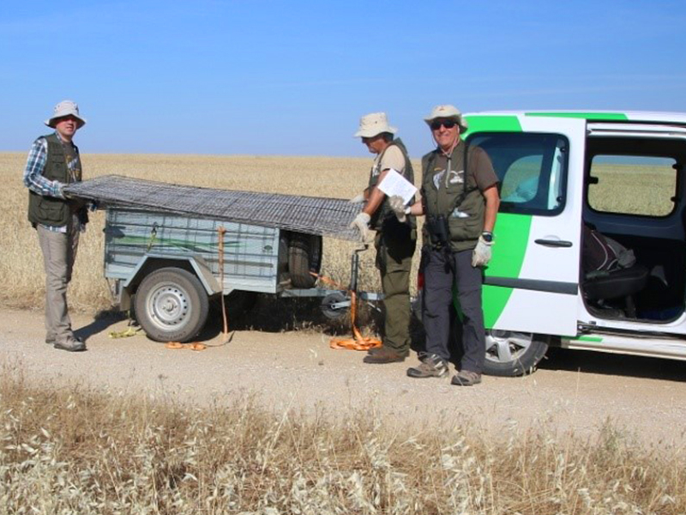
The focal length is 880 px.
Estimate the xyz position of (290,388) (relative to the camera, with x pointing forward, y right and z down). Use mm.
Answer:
(6292, -373, 927)

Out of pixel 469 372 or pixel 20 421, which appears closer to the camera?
pixel 20 421

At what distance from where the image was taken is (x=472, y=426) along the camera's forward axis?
4.89 m

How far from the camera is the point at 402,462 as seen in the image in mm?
4358

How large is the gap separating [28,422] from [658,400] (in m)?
4.23

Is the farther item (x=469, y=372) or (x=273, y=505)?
(x=469, y=372)

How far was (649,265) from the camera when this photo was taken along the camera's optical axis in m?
8.04

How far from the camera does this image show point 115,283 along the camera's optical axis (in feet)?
27.3

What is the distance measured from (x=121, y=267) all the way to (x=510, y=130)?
357 centimetres

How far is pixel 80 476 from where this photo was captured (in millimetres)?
4054

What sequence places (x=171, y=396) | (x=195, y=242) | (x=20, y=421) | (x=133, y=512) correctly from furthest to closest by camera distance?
(x=195, y=242), (x=171, y=396), (x=20, y=421), (x=133, y=512)

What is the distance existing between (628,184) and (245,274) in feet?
36.6

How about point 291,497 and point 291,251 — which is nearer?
point 291,497

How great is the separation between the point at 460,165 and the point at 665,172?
3.78 meters

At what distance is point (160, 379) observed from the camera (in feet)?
20.3

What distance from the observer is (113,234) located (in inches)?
310

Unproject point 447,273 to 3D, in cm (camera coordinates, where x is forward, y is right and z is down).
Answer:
(676, 80, 12)

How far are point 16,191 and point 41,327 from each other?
21.9 m

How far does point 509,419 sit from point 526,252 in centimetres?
234

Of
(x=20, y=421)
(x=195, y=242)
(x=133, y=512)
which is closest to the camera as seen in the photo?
(x=133, y=512)

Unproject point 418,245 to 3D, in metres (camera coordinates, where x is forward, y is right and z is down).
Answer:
(14.62, 1.26, -0.21)

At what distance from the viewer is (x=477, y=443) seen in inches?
180

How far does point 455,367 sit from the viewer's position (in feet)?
23.4
